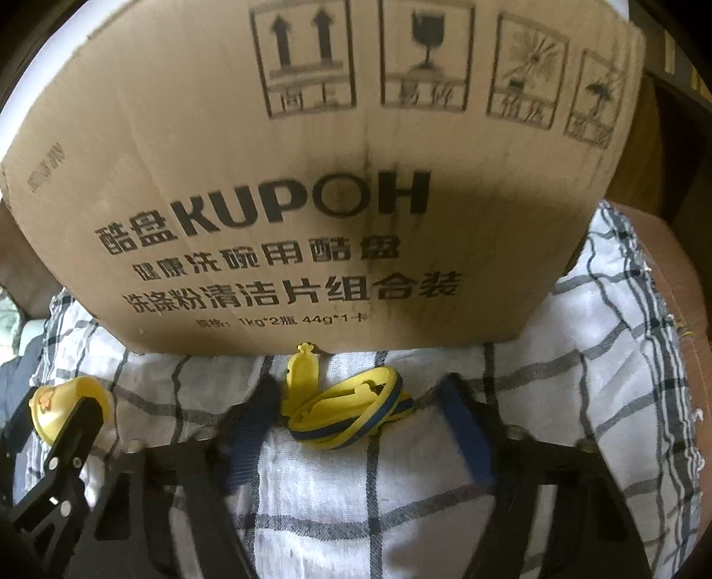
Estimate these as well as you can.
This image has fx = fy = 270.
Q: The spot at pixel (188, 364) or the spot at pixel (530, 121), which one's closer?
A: spot at pixel (530, 121)
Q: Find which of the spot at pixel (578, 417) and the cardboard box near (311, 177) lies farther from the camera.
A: spot at pixel (578, 417)
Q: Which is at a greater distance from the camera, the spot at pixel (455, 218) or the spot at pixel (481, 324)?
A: spot at pixel (481, 324)
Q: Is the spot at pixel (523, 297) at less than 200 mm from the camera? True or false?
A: True
